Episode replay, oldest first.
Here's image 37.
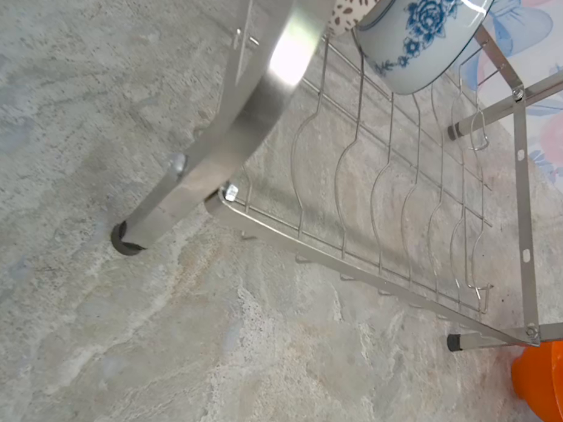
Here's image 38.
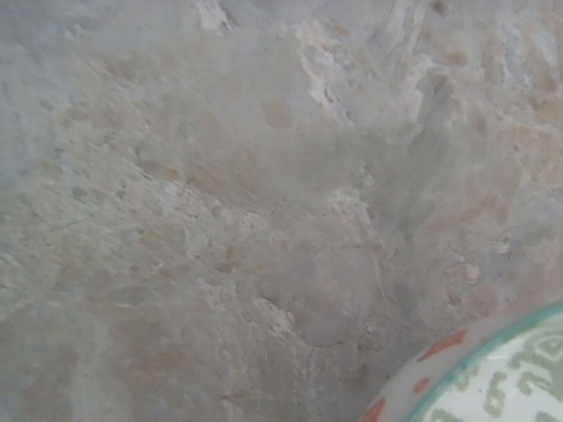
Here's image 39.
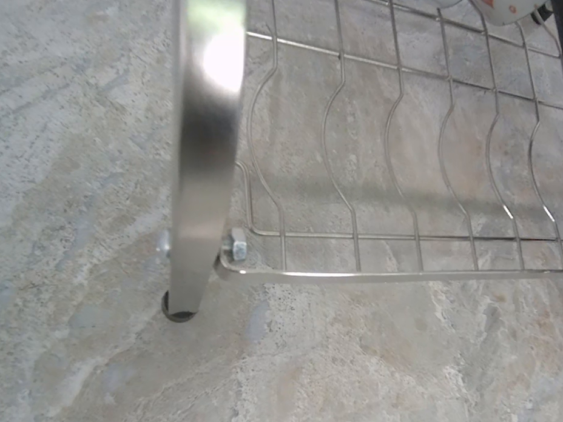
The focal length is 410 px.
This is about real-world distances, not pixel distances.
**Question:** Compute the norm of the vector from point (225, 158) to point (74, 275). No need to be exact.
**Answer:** 13 centimetres

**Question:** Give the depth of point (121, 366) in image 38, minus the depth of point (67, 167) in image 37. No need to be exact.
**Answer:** -9 centimetres

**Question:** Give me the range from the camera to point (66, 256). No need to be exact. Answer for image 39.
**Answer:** 19 centimetres

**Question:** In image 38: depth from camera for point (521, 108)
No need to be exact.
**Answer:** 15 centimetres

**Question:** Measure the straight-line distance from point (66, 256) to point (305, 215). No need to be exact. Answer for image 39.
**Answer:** 11 centimetres

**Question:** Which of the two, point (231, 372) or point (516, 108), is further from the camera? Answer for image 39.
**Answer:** Point (516, 108)

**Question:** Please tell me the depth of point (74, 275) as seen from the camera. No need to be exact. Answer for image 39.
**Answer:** 18 centimetres

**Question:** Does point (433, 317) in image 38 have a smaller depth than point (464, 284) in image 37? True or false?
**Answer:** True

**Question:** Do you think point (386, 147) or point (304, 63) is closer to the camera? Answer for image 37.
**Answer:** Point (304, 63)

